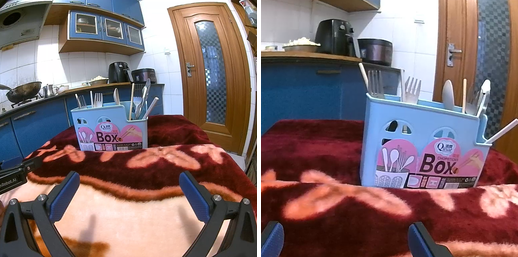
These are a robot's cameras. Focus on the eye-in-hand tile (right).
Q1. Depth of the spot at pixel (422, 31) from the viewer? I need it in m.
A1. Roughly 1.491 m.

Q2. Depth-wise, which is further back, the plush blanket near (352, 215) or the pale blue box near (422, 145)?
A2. The pale blue box is deeper.

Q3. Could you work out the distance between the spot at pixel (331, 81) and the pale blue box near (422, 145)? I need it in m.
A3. I'd say 0.732 m.

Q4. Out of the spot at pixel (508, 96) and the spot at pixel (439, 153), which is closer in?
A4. The spot at pixel (439, 153) is closer.

